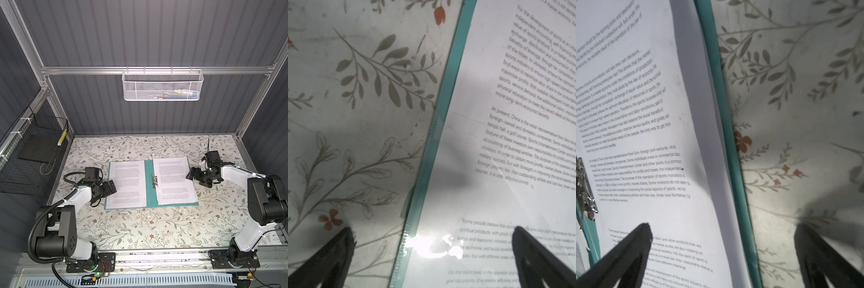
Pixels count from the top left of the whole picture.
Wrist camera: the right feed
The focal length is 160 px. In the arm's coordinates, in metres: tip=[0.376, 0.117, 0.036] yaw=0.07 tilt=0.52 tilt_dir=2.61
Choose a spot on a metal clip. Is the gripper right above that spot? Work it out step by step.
Metal clip: pixel (580, 179)
Spot straight below the gripper: (736, 210)
Offset right in the picture ~ -0.212 m
Offset up in the picture ~ -0.017 m, ignoring height (the point only appears above the landing spot because of the viewpoint)
Picture right, in the arm's axes = (cos(yaw), sin(yaw)) = (cos(0.07), sin(0.07)) = (0.998, 0.070)
Picture up, in the arm's axes = (-sin(yaw), cos(yaw)) = (-0.070, 0.998)
Move = offset right * picture right + offset up * picture up = -0.212 * (0.998, 0.070) + (-0.017) * (-0.070, 0.998) = (-0.210, -0.032) m
New position = tip + move = (0.376, 0.117) + (-0.210, -0.032) = (0.166, 0.085) m
Distance to move = sqrt((-0.210)**2 + (-0.032)**2) = 0.212 m
Lined up (within 0.02 m)? 0.212 >= 0.02, so no
